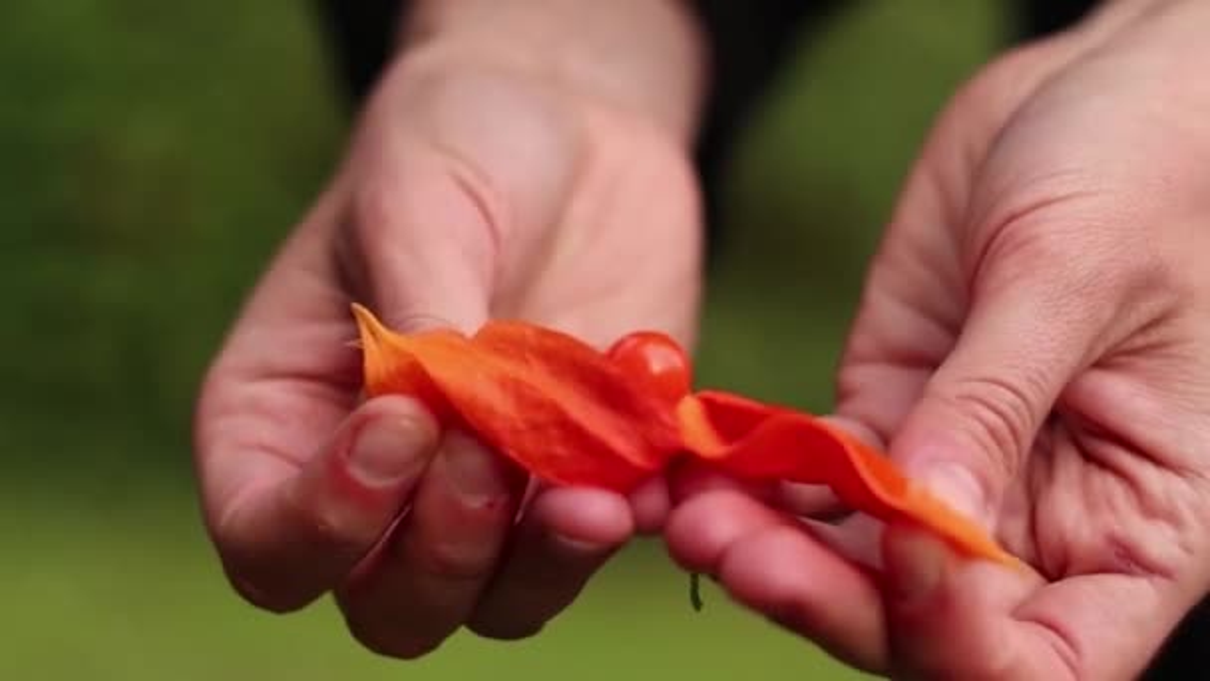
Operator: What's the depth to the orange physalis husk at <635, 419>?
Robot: 41 centimetres
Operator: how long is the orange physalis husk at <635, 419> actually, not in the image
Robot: 10 centimetres
